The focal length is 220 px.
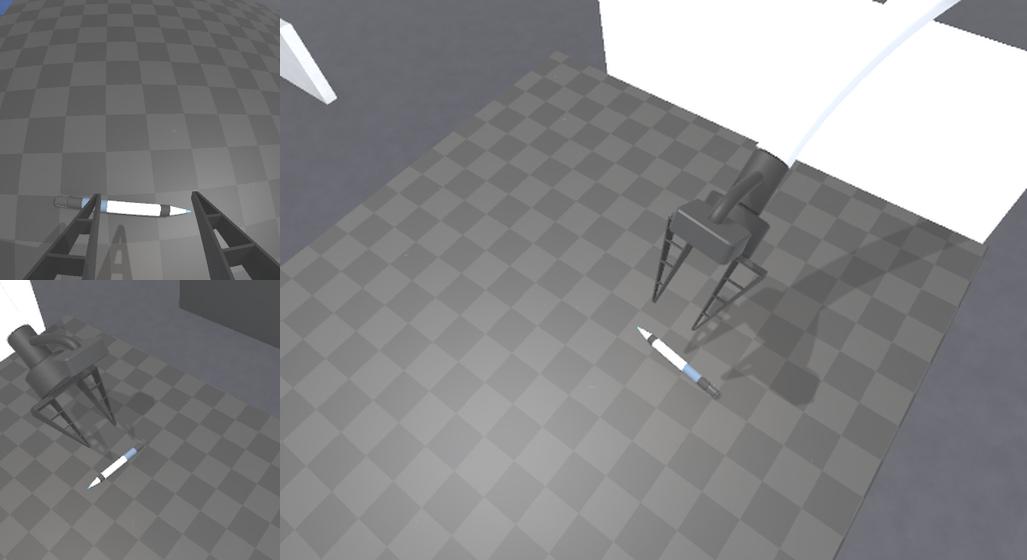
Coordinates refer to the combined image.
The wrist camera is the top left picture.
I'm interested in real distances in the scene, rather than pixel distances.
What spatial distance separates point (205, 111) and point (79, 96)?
0.508 feet

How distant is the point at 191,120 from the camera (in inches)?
9.71

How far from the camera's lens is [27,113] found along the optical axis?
230 mm

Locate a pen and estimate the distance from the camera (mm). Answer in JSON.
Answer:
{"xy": [120, 207], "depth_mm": 182}

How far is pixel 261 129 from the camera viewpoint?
252mm

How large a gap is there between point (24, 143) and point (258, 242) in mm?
271

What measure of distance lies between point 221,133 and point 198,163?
0.171 ft

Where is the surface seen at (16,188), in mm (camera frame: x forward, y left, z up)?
(188, 123, -49)

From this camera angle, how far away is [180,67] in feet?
0.942

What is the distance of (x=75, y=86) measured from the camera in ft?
0.834

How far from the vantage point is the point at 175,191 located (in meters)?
0.205

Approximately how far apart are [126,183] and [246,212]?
0.130 m

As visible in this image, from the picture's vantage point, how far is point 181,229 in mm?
188

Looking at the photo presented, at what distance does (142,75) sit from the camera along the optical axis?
0.896 feet

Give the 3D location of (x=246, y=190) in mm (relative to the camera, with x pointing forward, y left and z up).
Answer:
(211, -116, -54)
